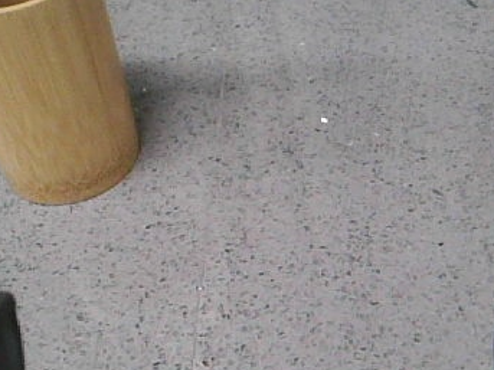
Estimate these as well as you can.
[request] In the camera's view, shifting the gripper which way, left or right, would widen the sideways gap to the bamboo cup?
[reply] Right.
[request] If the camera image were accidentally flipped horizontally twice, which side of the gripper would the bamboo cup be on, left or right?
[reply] Left.
